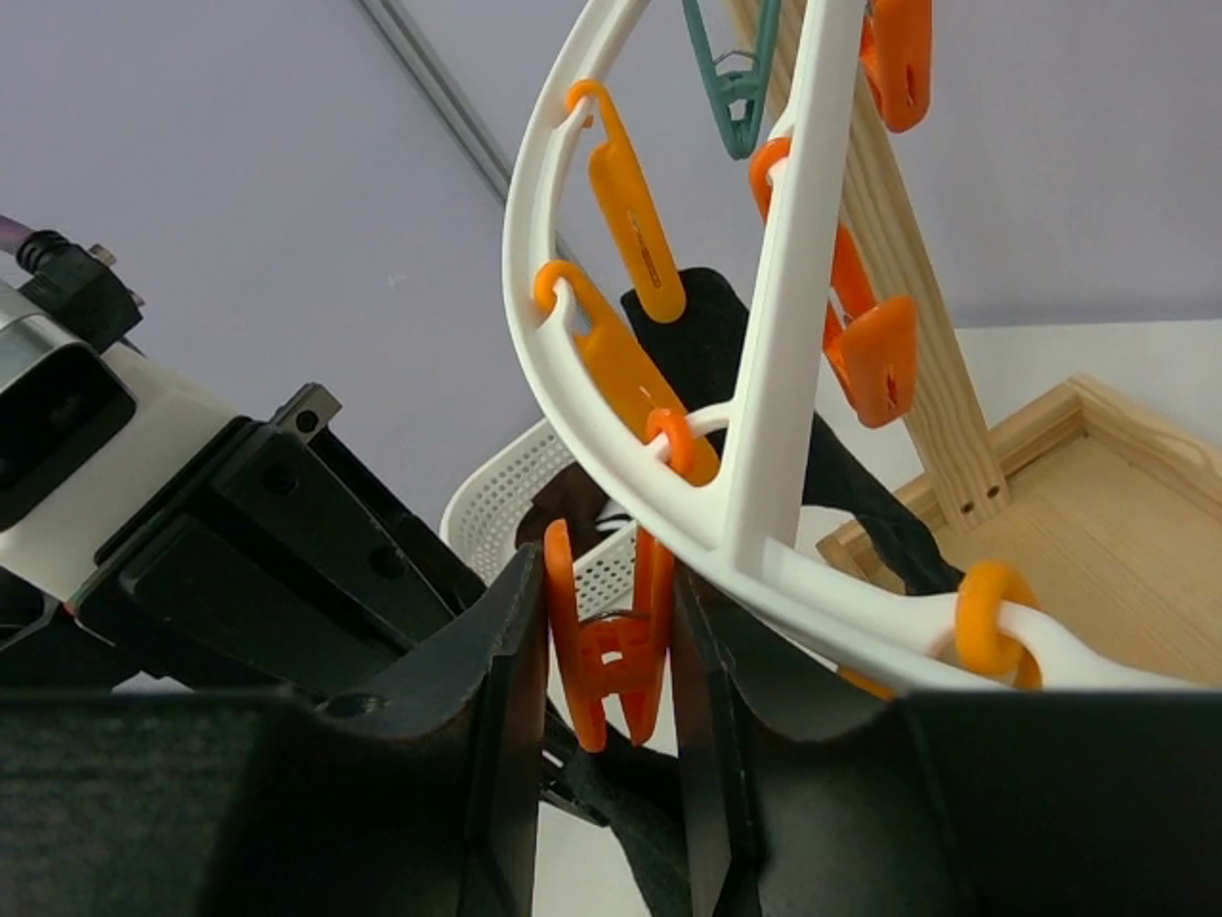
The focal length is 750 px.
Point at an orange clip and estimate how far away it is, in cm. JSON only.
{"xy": [617, 176], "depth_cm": 21.9}
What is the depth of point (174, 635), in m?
0.17
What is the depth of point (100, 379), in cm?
15.2
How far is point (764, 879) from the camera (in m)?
0.06
